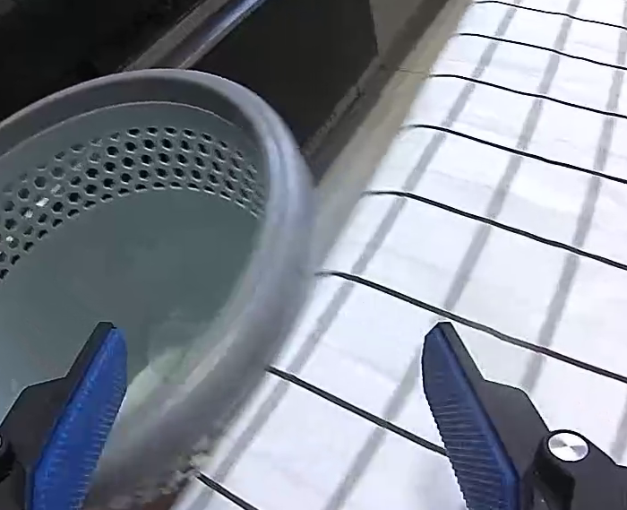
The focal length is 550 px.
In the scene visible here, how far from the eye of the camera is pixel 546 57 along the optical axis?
0.929ft

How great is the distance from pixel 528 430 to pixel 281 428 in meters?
0.114

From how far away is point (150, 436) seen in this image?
0.170m

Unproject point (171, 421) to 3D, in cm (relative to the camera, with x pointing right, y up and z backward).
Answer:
(-4.6, -5.6, -17.3)

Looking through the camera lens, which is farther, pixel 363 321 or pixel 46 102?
pixel 46 102

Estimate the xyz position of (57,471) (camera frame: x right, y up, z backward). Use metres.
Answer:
(-0.039, -0.034, -0.074)

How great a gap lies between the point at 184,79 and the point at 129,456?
8.28 inches

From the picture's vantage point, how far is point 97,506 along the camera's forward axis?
17.1cm

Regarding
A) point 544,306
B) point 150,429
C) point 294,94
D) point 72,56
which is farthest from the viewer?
point 294,94

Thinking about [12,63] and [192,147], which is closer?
[192,147]

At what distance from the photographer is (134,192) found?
0.375m

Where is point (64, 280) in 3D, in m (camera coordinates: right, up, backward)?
(-0.185, -0.021, -0.384)

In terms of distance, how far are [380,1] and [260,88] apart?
1.159 ft

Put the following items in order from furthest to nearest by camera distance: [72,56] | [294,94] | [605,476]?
[294,94] > [72,56] > [605,476]

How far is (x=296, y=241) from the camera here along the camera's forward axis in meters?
0.213

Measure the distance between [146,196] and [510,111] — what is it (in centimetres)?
24.9

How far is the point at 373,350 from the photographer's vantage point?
7.72 inches

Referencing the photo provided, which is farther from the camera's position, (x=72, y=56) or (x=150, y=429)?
(x=72, y=56)

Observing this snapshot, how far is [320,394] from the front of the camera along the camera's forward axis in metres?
0.189

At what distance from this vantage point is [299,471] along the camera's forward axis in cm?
17.3

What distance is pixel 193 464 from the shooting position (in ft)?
0.590

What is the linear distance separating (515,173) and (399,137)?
2.47 inches

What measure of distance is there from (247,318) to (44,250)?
0.821 ft
